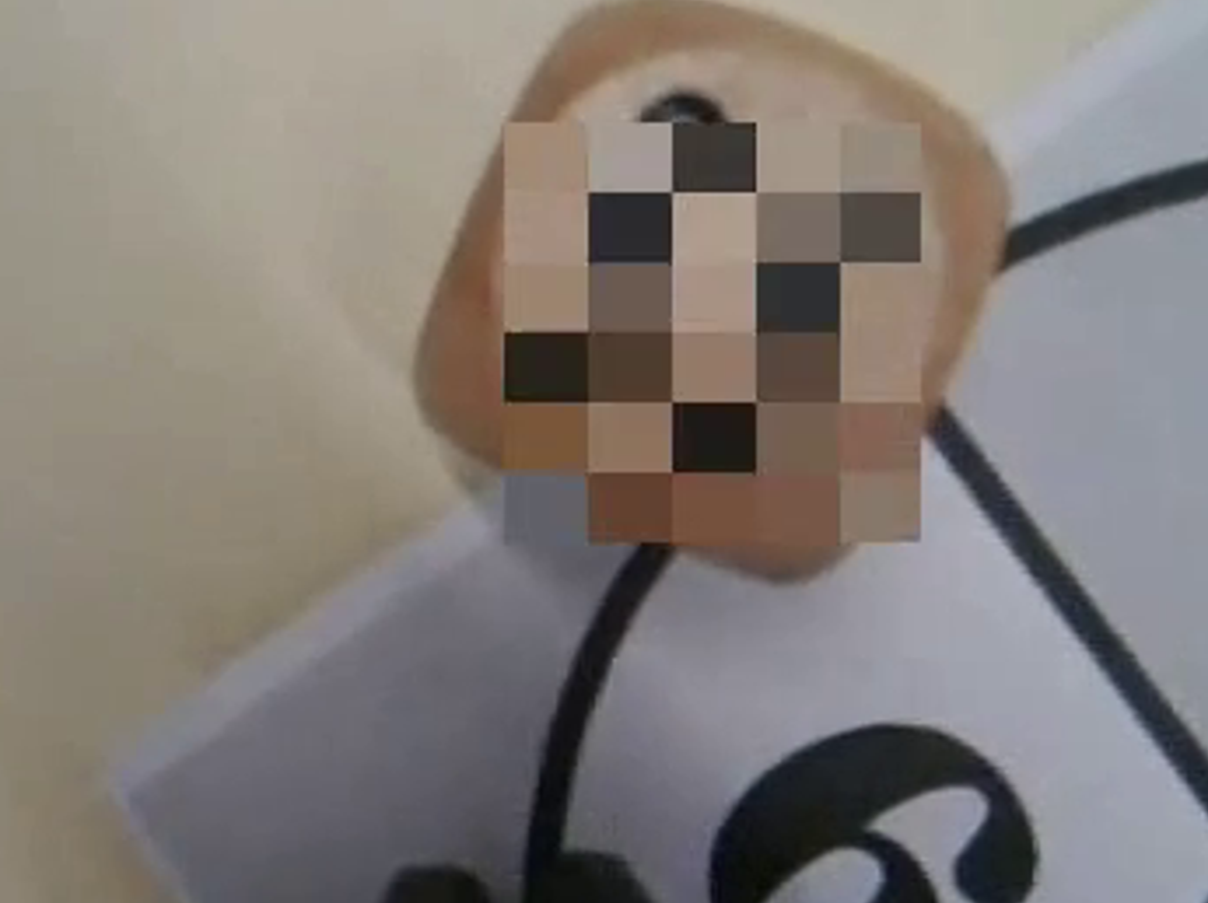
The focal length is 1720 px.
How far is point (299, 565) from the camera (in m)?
0.130
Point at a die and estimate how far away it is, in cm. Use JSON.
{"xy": [719, 264], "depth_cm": 9.7}
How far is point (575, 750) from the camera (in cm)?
12.9
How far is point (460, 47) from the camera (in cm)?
12.6
